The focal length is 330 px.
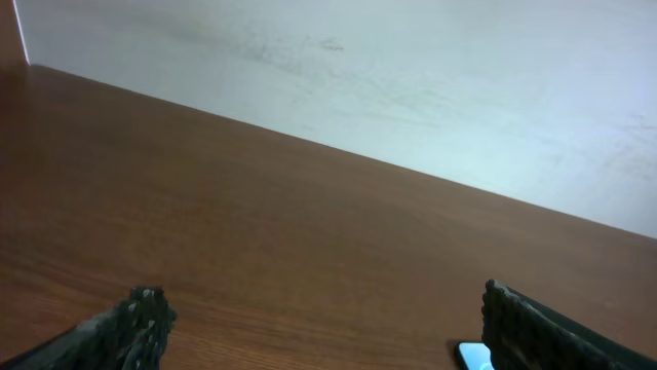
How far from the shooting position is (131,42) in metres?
0.564

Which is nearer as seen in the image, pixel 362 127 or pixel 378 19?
pixel 378 19

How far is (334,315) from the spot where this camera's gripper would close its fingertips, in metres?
0.226

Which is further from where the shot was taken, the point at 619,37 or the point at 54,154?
the point at 619,37

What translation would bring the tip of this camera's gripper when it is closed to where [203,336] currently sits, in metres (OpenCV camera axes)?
(-0.095, 0.082, 0.160)

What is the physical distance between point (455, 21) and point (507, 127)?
208 mm

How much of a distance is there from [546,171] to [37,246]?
742mm

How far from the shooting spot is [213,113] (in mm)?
616

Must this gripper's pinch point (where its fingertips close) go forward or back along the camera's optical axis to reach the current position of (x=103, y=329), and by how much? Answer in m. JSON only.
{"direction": "back", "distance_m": 0.024}

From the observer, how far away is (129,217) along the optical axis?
1.114ft

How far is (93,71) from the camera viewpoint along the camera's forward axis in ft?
1.946

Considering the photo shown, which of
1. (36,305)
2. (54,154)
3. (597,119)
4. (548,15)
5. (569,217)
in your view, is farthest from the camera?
(569,217)

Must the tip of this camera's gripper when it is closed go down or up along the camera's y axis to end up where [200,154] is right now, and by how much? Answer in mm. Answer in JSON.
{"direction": "up", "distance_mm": 79}

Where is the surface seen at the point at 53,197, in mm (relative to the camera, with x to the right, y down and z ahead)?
(-278, 12, 334)

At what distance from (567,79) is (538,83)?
4.4cm

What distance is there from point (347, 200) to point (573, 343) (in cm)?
41.6

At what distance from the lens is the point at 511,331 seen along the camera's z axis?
8.1 cm

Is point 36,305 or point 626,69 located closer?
point 36,305

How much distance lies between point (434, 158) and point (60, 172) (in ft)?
1.844

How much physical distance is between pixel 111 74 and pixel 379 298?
0.600 metres

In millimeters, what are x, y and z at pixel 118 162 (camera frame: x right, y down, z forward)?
(-262, -29, 412)

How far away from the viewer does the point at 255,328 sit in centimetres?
27.2

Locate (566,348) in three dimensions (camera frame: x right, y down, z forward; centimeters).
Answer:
(4.6, 3.2, 6.4)

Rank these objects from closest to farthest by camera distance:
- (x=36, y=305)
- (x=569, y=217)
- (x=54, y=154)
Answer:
(x=36, y=305) → (x=54, y=154) → (x=569, y=217)

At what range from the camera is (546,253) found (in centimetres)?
50.1

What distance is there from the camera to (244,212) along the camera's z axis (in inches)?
15.56

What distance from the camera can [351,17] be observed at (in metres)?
0.520
